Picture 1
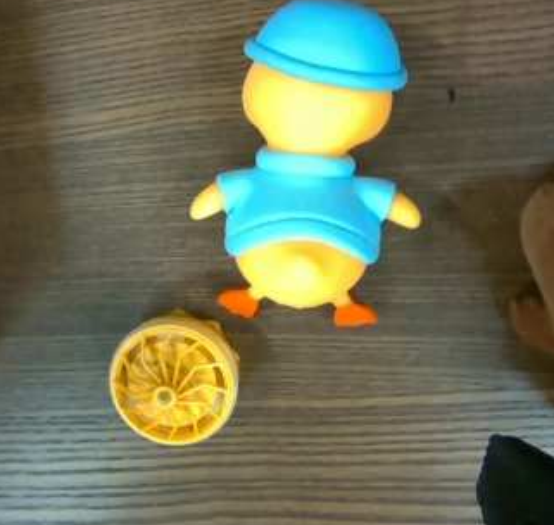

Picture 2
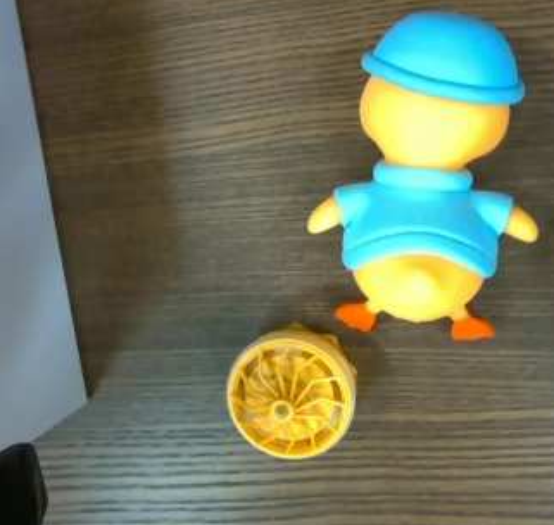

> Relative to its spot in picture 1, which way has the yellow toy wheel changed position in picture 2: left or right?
right
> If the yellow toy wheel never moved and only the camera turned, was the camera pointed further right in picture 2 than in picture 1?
no
